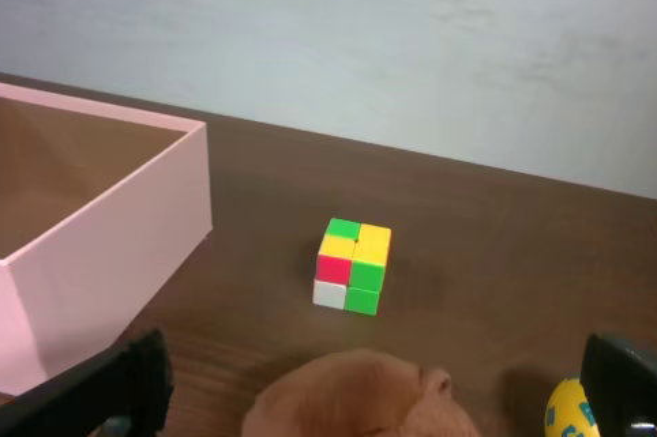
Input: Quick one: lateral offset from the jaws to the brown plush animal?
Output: Left 1.0cm
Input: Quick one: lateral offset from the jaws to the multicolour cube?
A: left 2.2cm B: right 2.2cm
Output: A
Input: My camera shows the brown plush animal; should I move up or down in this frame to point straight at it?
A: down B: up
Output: A
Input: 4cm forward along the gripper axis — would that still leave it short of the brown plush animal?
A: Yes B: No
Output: A
